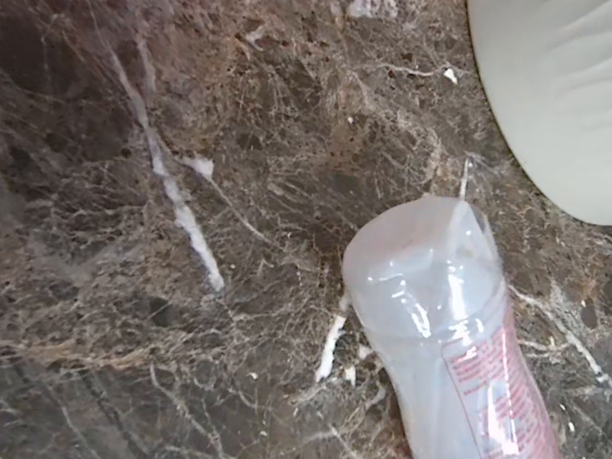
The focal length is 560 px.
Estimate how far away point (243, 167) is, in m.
0.21
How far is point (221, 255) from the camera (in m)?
0.20
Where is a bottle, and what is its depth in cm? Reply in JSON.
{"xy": [422, 269], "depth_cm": 18.0}
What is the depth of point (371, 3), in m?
0.26
